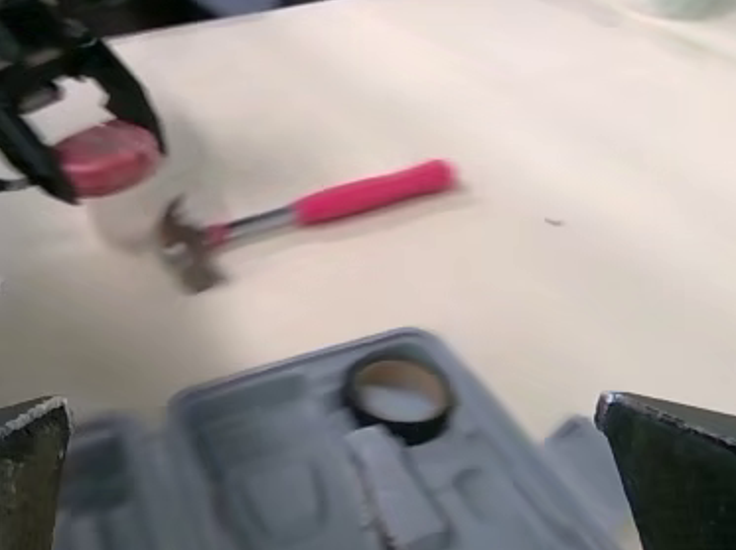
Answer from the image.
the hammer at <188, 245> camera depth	40.5 centimeters.
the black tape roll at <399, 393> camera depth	30.2 centimeters.
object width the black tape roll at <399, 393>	4.2 centimeters.
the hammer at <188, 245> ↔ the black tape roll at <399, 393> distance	15.8 centimeters.
